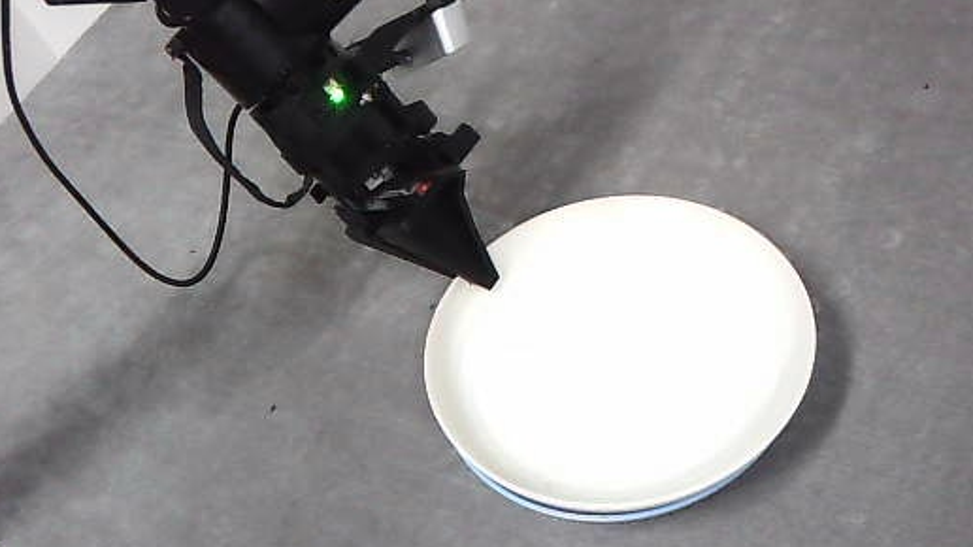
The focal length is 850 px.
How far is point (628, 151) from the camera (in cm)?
57.5
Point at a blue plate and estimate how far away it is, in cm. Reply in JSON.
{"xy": [572, 513], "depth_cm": 43.1}
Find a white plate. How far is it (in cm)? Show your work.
Position in the image: (625, 348)
Opposite edges: (425, 354), (813, 354)
Size in pixels = 813 - 425 = 388 px
Real size ≈ 21.4 cm
Distance = focal length × real size / size in pixels = 850 × 21.4 / 388 = 46.9 cm
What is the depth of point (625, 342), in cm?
49.1
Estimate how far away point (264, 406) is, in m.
0.55
